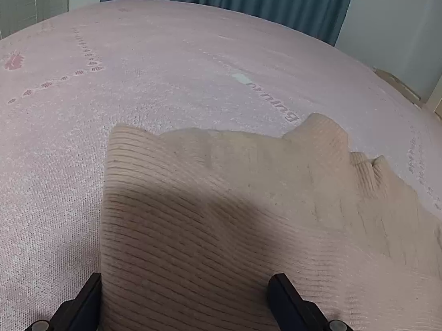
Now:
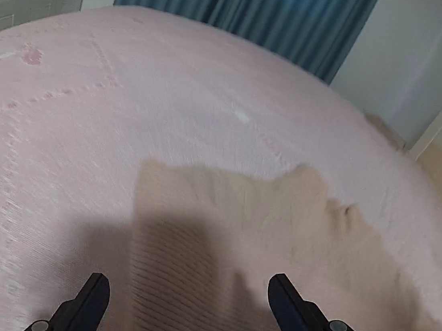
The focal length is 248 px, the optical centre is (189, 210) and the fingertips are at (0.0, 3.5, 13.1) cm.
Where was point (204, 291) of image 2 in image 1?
[196, 277]
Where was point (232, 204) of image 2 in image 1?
[234, 166]
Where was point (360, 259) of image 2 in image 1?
[398, 217]
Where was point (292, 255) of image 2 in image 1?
[316, 219]
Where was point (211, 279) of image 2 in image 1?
[206, 261]
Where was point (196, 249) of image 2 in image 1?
[184, 225]
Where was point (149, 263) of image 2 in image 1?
[120, 248]
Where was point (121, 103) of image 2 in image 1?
[103, 84]
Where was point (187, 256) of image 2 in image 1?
[169, 233]
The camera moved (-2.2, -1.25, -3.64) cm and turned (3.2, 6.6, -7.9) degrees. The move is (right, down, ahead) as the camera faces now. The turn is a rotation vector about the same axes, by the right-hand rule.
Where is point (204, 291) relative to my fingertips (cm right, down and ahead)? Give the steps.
In image 1: (196, 277)
Lens distortion: small
With the camera's turn undone = (196, 277) rotated by (-3.2, -6.6, 7.9) degrees = (157, 291)
Shift in x = 157 - 204 = -47 px
Pixels from centre = 157 - 189 = -32 px
Depth = (focal length · move right - pixels from centre · move ahead) / shift = (248 · (-2.2) - (-32) · (-3.64)) / (-47) = (-545.6 - 116.48) / (-47) = -662.08 / (-47) = 14.1 cm
Right of the camera ≈ 0.9 cm
Down from the camera ≈ 4.8 cm
Offset = (right, down, depth) - fingertips = (0.9, 4.8, 14.1) - (0.0, 3.5, 13.1) = (0.9, 1.3, 1.0) cm
Between the fingers? maybe
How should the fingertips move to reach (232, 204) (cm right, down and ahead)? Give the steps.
In image 1: (234, 166)
Lens distortion: small
With the camera's turn undone = (234, 166) rotated by (-3.2, -6.6, 7.9) degrees = (209, 185)
Shift in x = 209 - 232 = -23 px
Pixels from centre = 209 - 189 = 20 px
Depth = (focal length · move right - pixels from centre · move ahead) / shift = (248 · (-2.2) - 20 · (-3.64)) / (-23) = (-545.6 - (-72.8)) / (-23) = -472.8 / (-23) = 20.6 cm
Right of the camera = (x - centre x) · depth / focal length = (232 - 189) · 20.6 / 248 = 3.6 cm
Down from the camera = (y - centre y) · depth / focal length = (204 - 210) · 20.6 / 248 = -0.5 cm
Offset = (right, down, depth) - fingertips = (3.6, -0.5, 20.6) - (0.0, 3.5, 13.1) = (3.6, -4.0, 7.5) cm
Between the fingers? no
